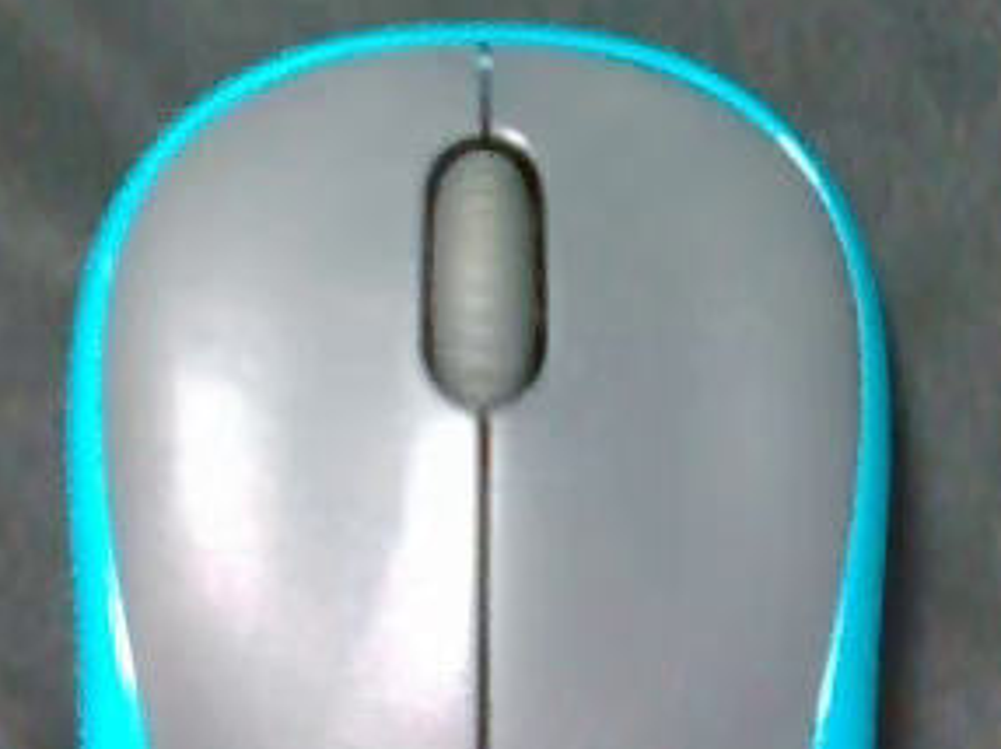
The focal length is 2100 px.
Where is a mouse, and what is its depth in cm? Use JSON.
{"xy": [484, 383], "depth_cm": 13.6}
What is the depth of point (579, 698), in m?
0.128
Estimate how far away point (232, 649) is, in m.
0.127
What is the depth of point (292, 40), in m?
0.165
